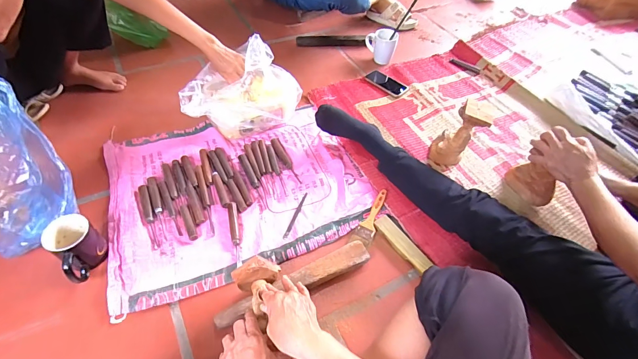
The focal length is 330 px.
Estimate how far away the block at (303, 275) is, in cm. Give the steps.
Opposite edges: (215, 325), (366, 249)
Actual size across the line of sight ≈ 34.6 cm
Size in pixels = √((366 − 215)² + (325 − 249)²) = 169 px
Depth = focal length × actual size ÷ size in pixels = 330 × 34.6 ÷ 169 = 67.6 cm
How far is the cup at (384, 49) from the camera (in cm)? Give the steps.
Opposite edges: (382, 28), (382, 65)
Actual size across the line of sight ≈ 13.8 cm
Size in pixels = 65 − 28 = 37 px
Depth = focal length × actual size ÷ size in pixels = 330 × 13.8 ÷ 37 = 123.1 cm
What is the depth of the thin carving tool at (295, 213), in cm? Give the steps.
Opposite edges: (306, 192), (284, 238)
Actual size across the line of sight ≈ 12.2 cm
Size in pixels = √((306 − 284)² + (238 − 192)²) = 51 px
Depth = focal length × actual size ÷ size in pixels = 330 × 12.2 ÷ 51 = 78.9 cm
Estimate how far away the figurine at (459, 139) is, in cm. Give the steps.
Opposite edges: (487, 104), (432, 166)
Actual size across the line of sight ≈ 22.2 cm
Size in pixels = √((487 − 432)² + (166 − 104)²) = 83 px
Depth = focal length × actual size ÷ size in pixels = 330 × 22.2 ÷ 83 = 88.3 cm
